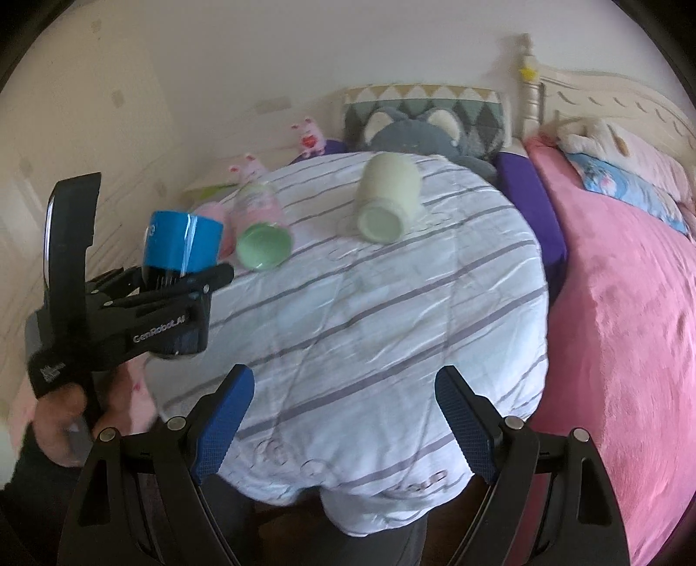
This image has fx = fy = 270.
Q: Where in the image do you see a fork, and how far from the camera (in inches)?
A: not in the image
Q: Find the striped quilt and give the pixel.
A: [392, 314]
Q: Which has the larger distance to the camera, point [214, 353] or point [419, 474]?
A: point [214, 353]
